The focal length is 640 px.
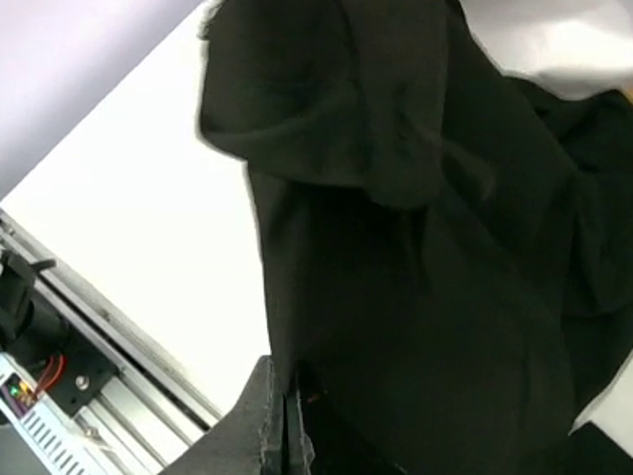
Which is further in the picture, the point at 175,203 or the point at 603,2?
the point at 175,203

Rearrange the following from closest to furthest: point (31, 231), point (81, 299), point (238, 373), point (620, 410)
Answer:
point (620, 410) < point (238, 373) < point (81, 299) < point (31, 231)

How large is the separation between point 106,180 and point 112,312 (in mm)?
204

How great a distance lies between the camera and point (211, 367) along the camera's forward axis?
618 mm

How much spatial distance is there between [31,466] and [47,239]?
0.295 m

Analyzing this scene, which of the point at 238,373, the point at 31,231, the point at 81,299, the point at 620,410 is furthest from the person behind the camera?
the point at 31,231

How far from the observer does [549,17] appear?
56.7cm

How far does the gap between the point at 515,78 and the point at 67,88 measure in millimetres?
641

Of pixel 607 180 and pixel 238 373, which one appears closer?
pixel 607 180

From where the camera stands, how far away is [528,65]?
0.577 metres

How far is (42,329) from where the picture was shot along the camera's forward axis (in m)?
0.644

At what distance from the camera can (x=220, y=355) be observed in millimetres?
621

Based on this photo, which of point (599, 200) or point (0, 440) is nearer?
point (599, 200)

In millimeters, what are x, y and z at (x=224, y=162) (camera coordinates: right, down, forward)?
(-112, -89, 770)

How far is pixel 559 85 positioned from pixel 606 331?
0.735 ft

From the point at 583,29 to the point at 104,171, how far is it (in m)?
0.582

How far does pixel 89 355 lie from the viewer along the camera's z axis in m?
0.658

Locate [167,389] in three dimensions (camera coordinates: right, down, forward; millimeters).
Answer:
(-149, 152, 621)

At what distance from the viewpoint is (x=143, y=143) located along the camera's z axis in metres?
0.837

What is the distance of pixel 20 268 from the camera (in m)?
0.602

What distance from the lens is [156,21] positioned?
3.237 ft

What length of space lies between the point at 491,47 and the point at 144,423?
479mm

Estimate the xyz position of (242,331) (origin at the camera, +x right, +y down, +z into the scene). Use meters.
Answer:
(-0.075, 0.094, 0.630)
